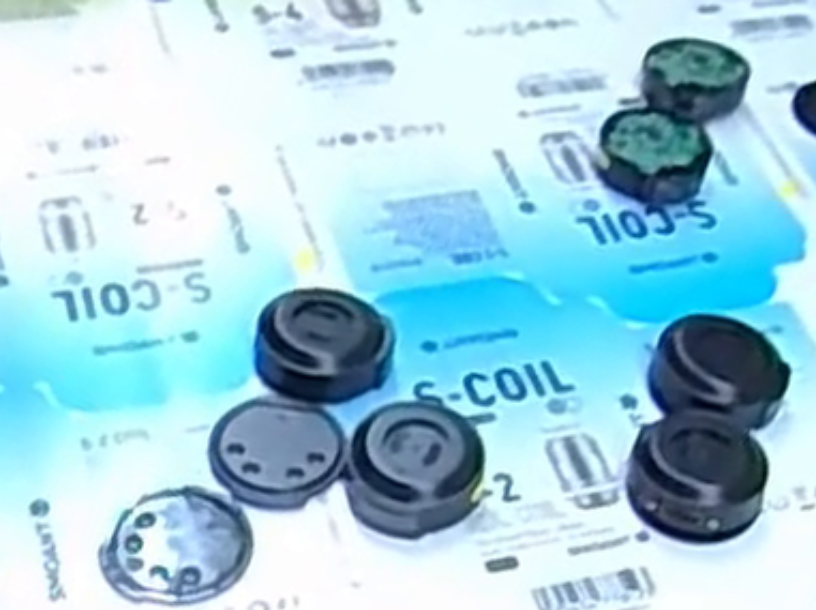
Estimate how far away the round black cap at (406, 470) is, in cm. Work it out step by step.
Edge pixels: (345, 470), (484, 470)
True span ~ 3.0 cm
Span in the image = 484 - 345 = 139 px
Focal length ~ 1560 px
Distance from the camera = focal length * true span / span in the image = 1560 * 3.0 / 139 = 33.7 cm
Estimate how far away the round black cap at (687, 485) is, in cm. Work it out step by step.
Edge pixels: (625, 477), (767, 477)
True span ~ 3.1 cm
Span in the image = 767 - 625 = 142 px
Distance from the camera = focal length * true span / span in the image = 1560 * 3.1 / 142 = 34.1 cm
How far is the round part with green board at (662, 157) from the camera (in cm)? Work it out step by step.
Edge pixels: (599, 153), (712, 153)
True span ~ 3.0 cm
Span in the image = 712 - 599 = 113 px
Distance from the camera = focal length * true span / span in the image = 1560 * 3.0 / 113 = 41.4 cm
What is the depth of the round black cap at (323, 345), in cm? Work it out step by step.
Edge pixels: (253, 348), (394, 348)
True span ~ 3.2 cm
Span in the image = 394 - 253 = 141 px
Distance from the camera = focal length * true span / span in the image = 1560 * 3.2 / 141 = 35.4 cm
